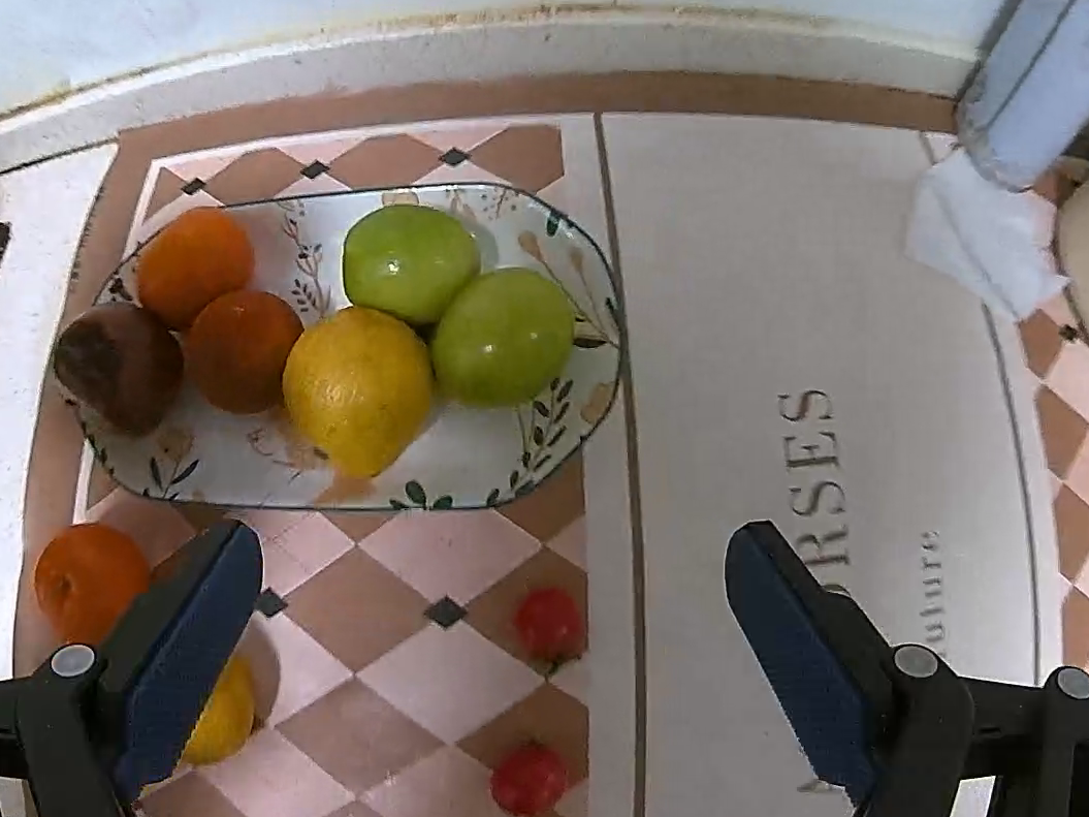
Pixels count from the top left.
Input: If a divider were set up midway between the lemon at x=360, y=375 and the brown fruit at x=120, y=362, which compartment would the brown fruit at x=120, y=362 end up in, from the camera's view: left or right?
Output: Left
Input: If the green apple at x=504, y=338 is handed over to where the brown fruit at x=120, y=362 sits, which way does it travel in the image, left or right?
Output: Left
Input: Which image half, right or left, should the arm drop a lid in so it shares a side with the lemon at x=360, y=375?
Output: Left
